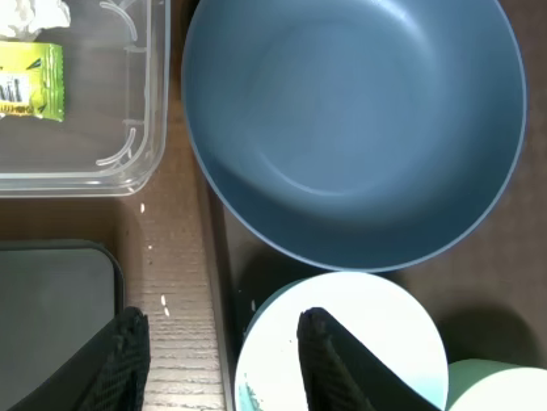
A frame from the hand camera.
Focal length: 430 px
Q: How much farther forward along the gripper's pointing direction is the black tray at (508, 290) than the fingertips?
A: 16.1 centimetres
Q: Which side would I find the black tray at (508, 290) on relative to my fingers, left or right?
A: Right
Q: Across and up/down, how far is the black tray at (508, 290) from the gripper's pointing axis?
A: 20.1 centimetres right and 12.8 centimetres down
